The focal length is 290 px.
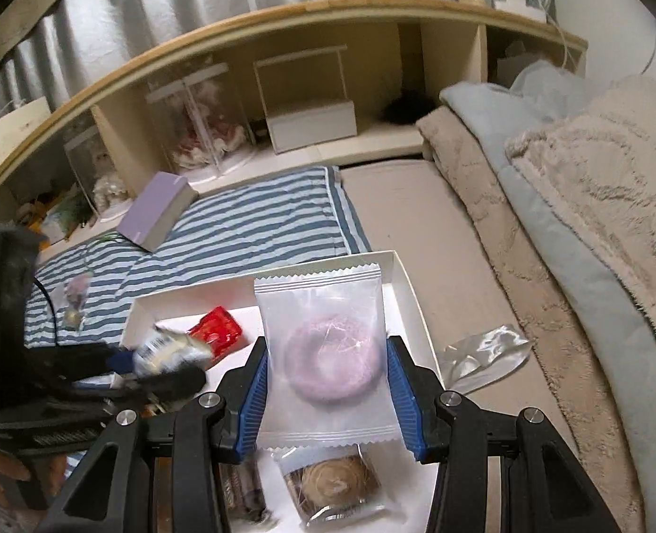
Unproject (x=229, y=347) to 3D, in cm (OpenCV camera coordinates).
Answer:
(-9.6, 7.8, 26.4)

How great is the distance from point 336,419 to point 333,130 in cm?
50.8

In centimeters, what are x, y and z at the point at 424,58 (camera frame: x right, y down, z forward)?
(22.3, -48.3, 52.2)

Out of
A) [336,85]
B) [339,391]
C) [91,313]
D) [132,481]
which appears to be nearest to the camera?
[132,481]

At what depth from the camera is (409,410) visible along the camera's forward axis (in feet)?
0.244

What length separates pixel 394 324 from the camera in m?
0.273

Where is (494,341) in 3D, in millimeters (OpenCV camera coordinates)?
(160, 72, 240)

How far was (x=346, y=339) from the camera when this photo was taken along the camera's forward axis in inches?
4.23

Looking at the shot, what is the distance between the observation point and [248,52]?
1.394 ft

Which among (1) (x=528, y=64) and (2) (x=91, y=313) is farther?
(1) (x=528, y=64)

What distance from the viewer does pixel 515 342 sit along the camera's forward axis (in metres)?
0.228

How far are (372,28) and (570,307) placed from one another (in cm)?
63.2

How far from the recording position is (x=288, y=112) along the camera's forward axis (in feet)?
1.541

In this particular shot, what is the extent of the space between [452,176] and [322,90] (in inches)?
12.28

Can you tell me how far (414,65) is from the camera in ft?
1.785

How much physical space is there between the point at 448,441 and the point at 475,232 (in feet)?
1.114

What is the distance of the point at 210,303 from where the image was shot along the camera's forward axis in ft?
0.971

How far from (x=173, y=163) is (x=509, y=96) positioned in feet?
1.973

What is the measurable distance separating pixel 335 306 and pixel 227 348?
0.622ft

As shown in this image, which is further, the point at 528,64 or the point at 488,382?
the point at 528,64

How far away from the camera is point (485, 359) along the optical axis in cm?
23.3

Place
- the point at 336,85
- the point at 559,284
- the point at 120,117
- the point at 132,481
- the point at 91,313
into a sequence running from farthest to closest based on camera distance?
the point at 336,85 → the point at 120,117 → the point at 91,313 → the point at 559,284 → the point at 132,481

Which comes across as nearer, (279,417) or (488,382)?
(279,417)
